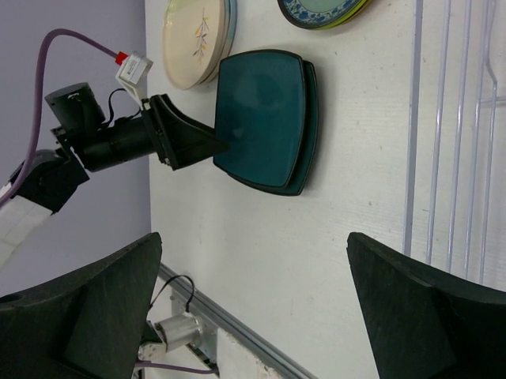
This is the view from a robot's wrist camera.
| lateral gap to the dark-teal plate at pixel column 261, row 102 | right 0.4 inches |
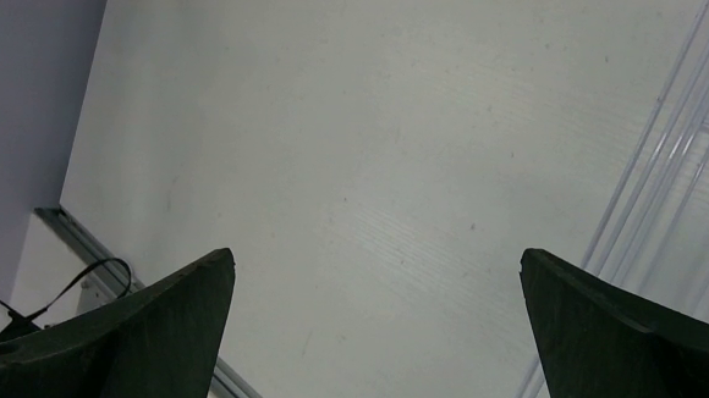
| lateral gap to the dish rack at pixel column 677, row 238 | right 7.7 inches |
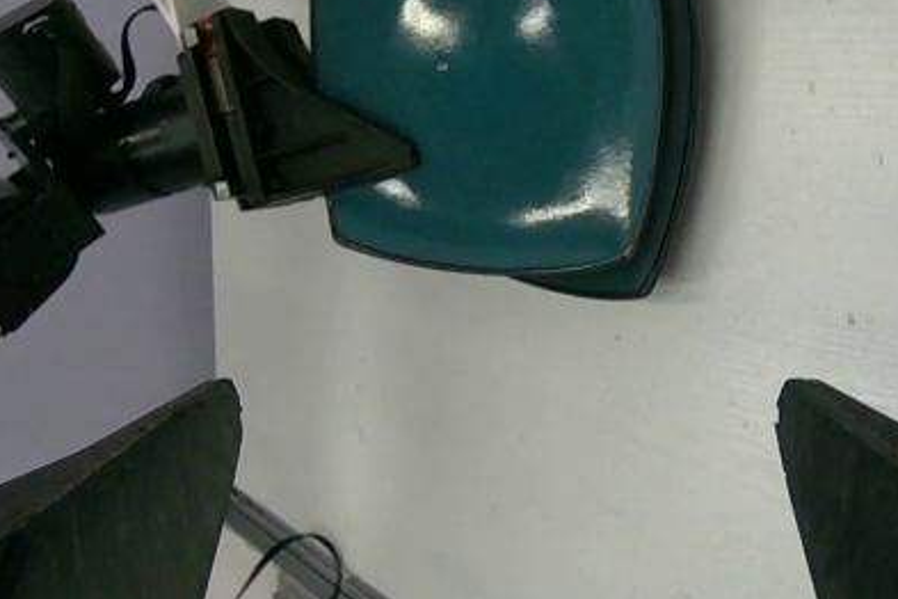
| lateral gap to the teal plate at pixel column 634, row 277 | right 2.3 inches |
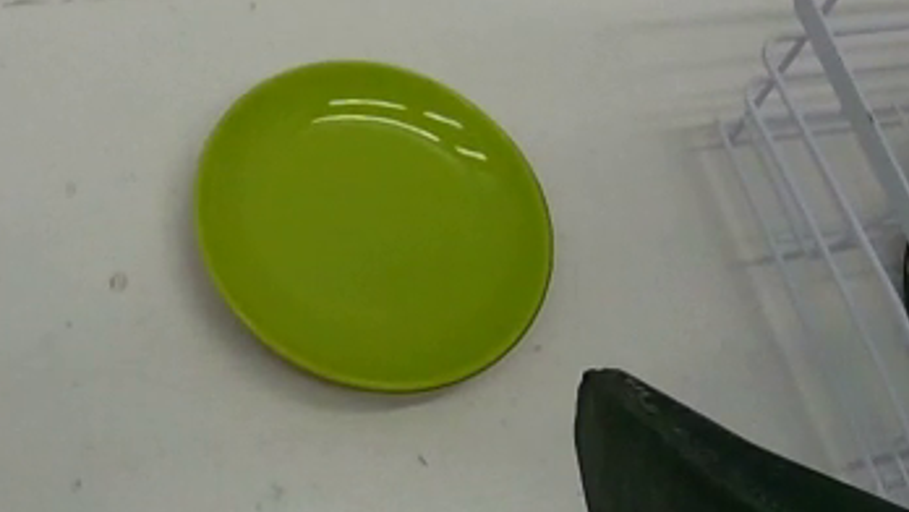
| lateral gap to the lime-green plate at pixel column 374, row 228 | right 1.3 inches |
